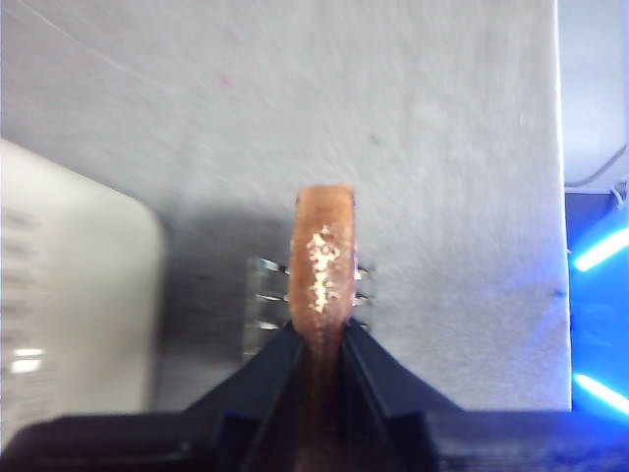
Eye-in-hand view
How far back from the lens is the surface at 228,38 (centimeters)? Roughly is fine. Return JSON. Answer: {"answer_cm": 37}
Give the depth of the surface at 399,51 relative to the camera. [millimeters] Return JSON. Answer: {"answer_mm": 344}
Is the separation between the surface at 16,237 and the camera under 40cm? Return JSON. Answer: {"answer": true}
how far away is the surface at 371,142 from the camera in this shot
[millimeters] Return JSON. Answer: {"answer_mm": 337}
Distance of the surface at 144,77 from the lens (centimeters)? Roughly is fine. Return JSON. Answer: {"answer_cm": 38}
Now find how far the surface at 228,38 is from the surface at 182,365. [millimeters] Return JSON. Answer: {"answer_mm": 266}
